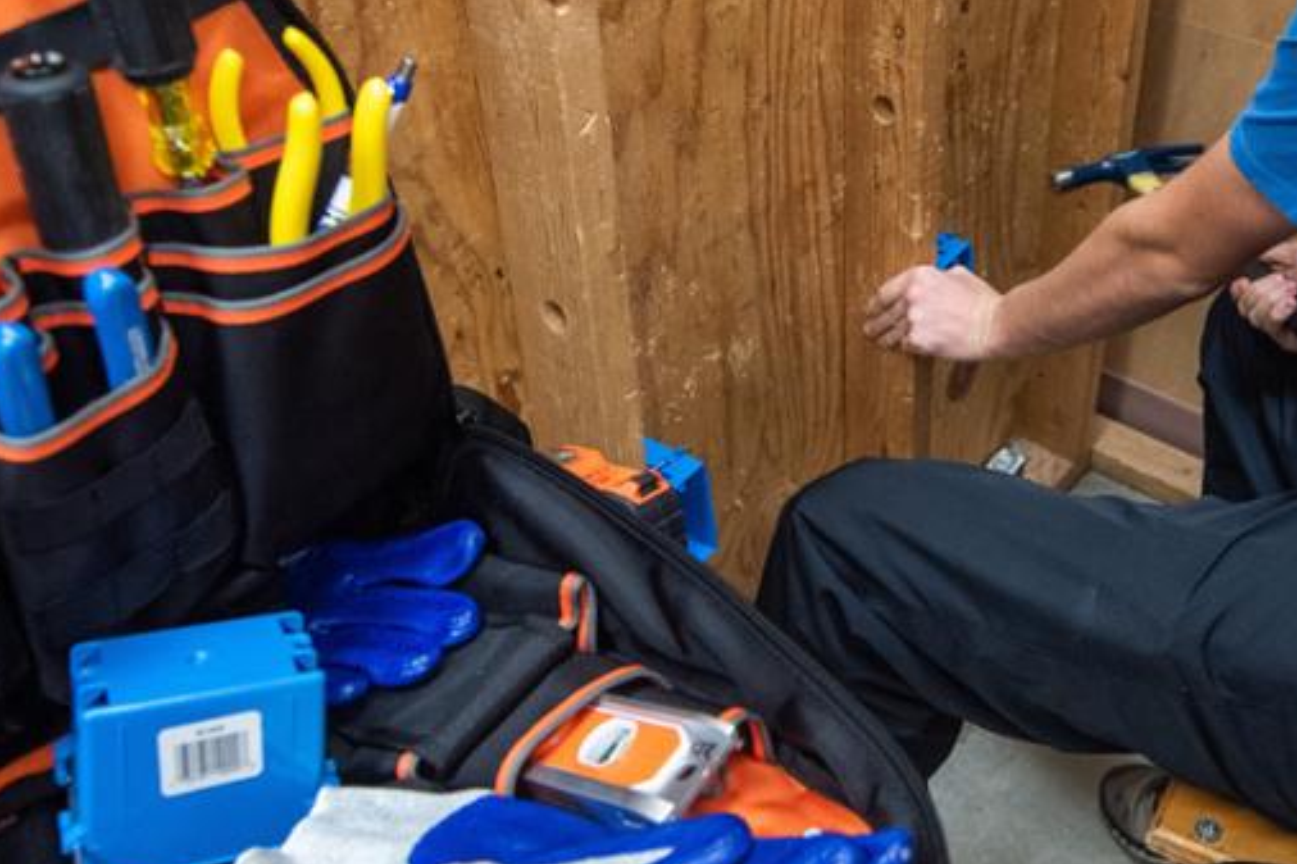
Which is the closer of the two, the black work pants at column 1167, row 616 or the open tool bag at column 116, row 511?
The open tool bag

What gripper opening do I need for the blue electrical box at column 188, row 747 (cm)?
10.2 centimeters

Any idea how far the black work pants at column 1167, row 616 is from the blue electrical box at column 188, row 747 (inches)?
22.2 inches

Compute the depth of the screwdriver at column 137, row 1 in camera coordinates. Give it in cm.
71.1 centimeters

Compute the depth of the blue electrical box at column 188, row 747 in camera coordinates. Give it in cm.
71.3 centimeters

